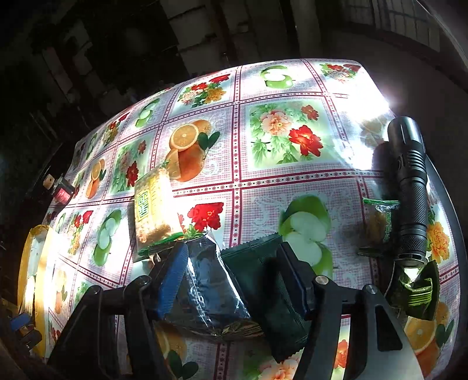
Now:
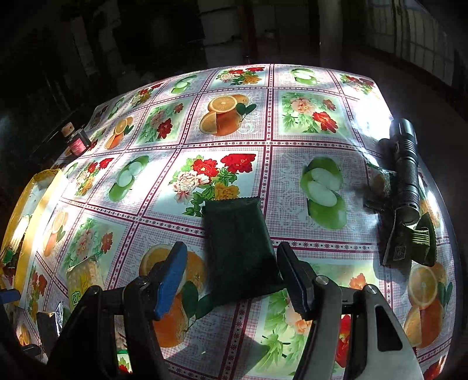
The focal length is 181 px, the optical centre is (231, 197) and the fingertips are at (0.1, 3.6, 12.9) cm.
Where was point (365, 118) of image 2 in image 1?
[358, 121]
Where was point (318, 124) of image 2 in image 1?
[296, 147]
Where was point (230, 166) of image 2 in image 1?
[197, 222]
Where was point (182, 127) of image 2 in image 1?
[147, 171]
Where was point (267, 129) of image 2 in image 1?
[234, 166]
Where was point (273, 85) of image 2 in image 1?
[239, 99]
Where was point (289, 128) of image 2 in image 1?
[260, 160]
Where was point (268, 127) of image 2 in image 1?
[234, 163]
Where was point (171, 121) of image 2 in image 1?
[137, 164]
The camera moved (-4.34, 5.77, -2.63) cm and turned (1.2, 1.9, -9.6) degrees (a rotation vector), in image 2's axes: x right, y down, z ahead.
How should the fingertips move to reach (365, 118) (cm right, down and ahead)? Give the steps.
Same point in image 1: (358, 121)
Lens distortion: too large to triangulate
Depth ~ 20.0 cm
Right of the camera ~ 20.5 cm
Down from the camera ~ -12.1 cm
Offset = (right, down, depth) - fingertips = (20.5, -12.1, 20.0) - (0.1, 3.6, 12.9) = (20.4, -15.7, 7.1) cm
Between the fingers? no
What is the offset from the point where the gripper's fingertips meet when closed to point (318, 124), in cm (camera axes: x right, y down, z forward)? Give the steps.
Same point in image 1: (296, 147)
Lens distortion: too large to triangulate
Depth ~ 20.1 cm
Right of the camera ~ 11.2 cm
Down from the camera ~ -9.5 cm
Offset = (right, down, depth) - fingertips = (11.2, -9.5, 20.1) - (0.1, 3.6, 12.9) = (11.1, -13.1, 7.2) cm
Between the fingers? no
